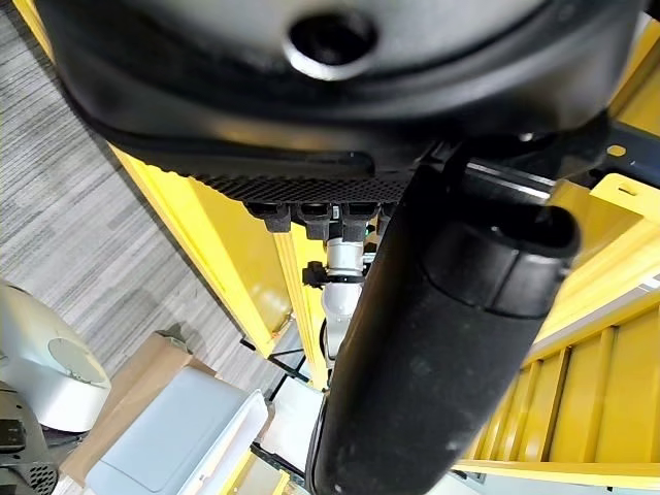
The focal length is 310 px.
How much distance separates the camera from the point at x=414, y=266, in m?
0.080

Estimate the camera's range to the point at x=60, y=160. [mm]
746

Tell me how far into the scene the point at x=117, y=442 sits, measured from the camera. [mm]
945

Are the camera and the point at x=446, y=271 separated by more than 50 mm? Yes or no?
Yes

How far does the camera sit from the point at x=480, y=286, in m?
0.074

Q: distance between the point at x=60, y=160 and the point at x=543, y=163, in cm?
102.6

